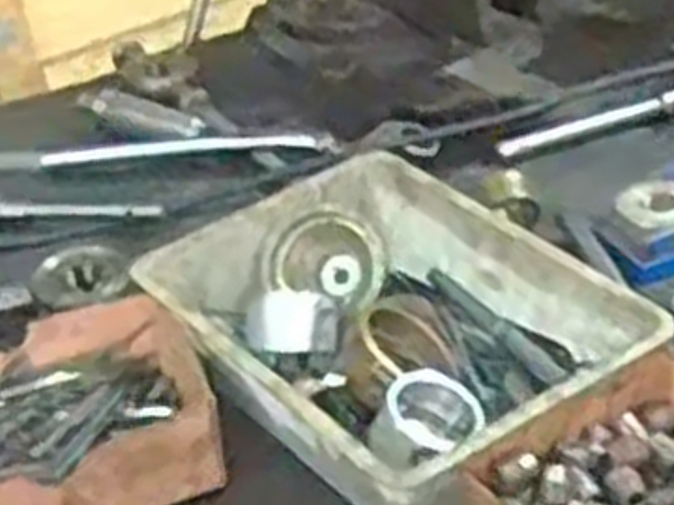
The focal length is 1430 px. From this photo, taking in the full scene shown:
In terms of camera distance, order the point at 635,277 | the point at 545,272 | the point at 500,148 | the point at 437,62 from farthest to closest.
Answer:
the point at 437,62
the point at 500,148
the point at 635,277
the point at 545,272

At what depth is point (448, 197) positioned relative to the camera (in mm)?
806

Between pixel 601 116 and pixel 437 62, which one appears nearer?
pixel 601 116

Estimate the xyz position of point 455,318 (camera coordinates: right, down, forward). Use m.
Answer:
(0.066, 0.037, 0.786)

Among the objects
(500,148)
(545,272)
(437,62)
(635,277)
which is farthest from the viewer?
(437,62)

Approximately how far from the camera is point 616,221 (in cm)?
83.6

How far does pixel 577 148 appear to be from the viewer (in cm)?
96.2

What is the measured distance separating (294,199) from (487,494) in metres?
0.25

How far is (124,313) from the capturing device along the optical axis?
78.8cm

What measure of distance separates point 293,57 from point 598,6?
0.877 ft

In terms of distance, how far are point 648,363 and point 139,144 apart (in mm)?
462

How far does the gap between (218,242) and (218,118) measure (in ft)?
0.90

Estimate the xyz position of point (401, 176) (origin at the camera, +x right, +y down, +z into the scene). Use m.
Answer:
(0.038, -0.044, 0.829)

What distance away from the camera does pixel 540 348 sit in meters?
0.73

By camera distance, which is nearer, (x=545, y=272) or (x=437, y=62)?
(x=545, y=272)

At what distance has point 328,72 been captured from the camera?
43.73 inches

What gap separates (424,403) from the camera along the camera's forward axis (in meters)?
0.68

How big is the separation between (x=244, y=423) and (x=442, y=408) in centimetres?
12.3

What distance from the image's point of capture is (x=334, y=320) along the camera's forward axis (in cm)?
73.6

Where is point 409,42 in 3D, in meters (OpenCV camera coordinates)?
(0.056, -0.162, 1.106)

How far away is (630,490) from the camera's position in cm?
64.9

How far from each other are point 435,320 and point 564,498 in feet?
0.48

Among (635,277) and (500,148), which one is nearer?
(635,277)
